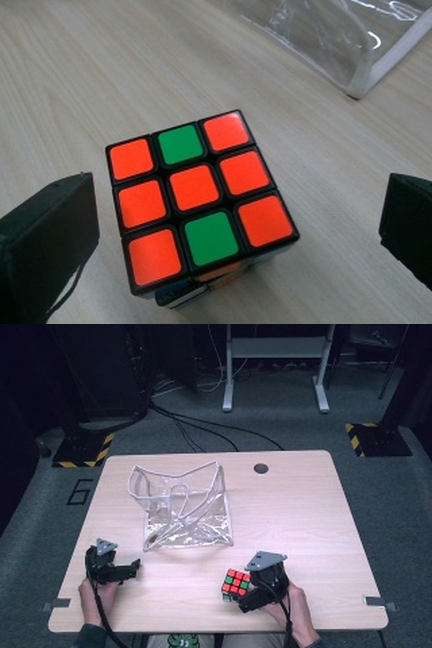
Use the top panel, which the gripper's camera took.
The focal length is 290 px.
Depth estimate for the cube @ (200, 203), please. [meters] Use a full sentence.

Along the camera's viewing axis, the cube @ (200, 203) is 0.102 m out.

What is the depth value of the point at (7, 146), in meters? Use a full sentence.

In camera coordinates, the point at (7, 146) has a depth of 0.178 m.

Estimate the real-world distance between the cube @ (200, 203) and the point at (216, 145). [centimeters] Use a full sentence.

The point at (216, 145) lies at a distance from the cube @ (200, 203) of about 2.4 cm.

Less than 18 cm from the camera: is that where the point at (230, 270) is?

yes

